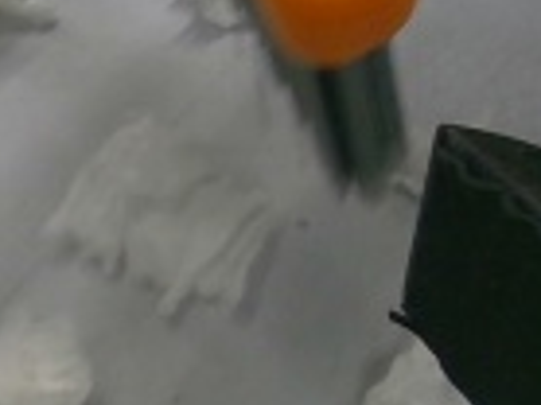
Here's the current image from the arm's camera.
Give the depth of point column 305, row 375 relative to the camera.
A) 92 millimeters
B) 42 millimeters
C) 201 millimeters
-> C
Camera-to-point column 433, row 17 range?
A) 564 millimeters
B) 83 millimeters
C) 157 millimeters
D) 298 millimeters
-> D
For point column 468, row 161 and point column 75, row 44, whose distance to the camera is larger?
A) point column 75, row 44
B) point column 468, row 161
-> A
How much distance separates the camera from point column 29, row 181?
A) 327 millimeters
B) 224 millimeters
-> B
